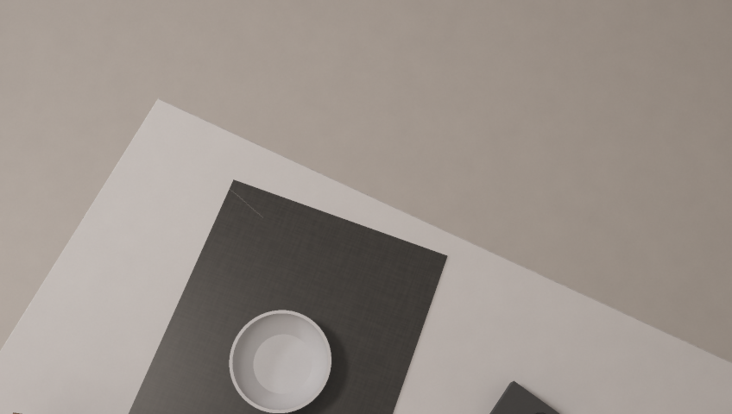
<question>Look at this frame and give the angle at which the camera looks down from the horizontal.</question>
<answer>about 72°</answer>
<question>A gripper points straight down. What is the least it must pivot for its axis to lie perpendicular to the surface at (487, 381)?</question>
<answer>about 0°</answer>
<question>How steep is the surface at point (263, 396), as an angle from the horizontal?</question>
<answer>about 48°</answer>
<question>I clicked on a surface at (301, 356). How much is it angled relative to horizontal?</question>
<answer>about 0°</answer>
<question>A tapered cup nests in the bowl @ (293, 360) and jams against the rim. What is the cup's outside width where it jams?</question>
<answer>about 91 mm</answer>
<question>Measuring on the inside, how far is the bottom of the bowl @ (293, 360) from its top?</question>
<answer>about 24 mm</answer>
